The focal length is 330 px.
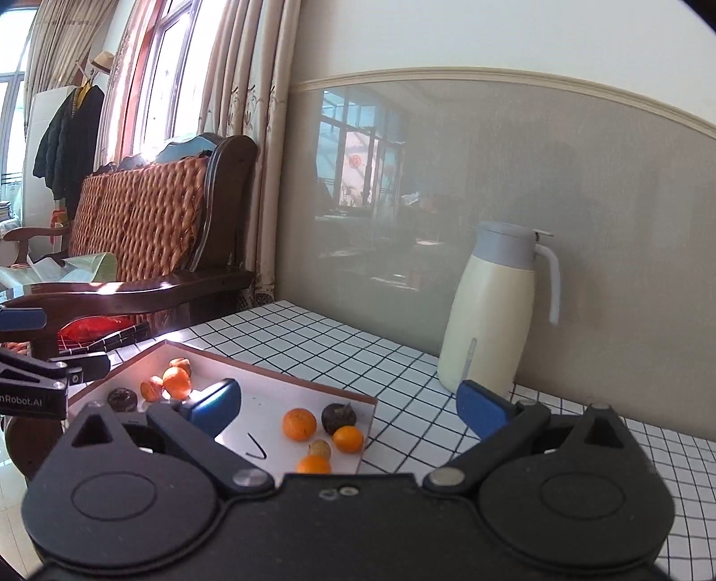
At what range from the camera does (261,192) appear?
2.517 ft

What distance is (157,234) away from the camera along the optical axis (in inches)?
30.82

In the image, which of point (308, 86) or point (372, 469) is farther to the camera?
point (308, 86)

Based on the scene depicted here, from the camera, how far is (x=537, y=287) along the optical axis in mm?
502

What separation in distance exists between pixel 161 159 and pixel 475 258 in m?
1.008

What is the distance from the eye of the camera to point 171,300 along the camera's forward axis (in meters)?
0.609

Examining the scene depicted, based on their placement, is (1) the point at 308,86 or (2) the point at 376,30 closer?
(2) the point at 376,30

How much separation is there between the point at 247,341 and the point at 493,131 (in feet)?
1.925

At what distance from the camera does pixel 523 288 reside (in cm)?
42.6

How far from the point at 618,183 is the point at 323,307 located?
0.677m

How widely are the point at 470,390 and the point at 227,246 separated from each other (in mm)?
751

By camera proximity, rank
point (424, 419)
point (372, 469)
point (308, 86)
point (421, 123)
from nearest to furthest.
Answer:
point (372, 469) < point (424, 419) < point (421, 123) < point (308, 86)

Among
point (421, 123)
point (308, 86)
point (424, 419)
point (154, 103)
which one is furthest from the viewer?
point (154, 103)

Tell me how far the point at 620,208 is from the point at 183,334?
804 mm

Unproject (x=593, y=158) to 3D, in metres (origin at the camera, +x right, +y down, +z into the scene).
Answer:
(0.406, -0.243, 0.409)

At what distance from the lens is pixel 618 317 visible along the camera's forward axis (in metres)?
0.435

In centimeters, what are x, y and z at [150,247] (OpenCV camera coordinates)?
(-54.8, -15.6, 79.5)

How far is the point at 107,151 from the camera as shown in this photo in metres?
1.421

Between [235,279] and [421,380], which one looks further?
[235,279]

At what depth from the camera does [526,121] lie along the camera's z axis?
0.461 meters

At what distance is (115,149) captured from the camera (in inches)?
57.30

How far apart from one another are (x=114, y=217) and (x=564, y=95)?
1.419 meters

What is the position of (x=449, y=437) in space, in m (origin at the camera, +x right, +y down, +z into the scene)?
(0.129, 0.174, 0.398)
